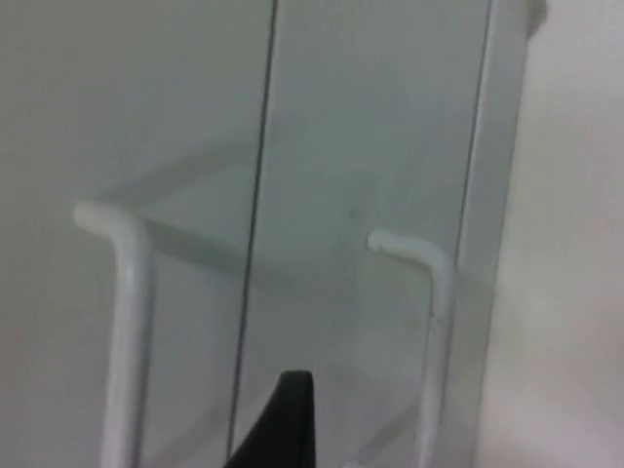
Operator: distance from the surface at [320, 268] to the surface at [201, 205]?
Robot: about 4.0 cm
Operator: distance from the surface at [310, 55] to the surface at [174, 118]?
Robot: about 4.0 cm
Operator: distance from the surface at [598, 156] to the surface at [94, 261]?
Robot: about 14.5 cm
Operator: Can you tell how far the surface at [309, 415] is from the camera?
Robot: about 9.7 cm
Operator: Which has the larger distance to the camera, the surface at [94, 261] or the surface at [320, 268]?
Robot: the surface at [320, 268]
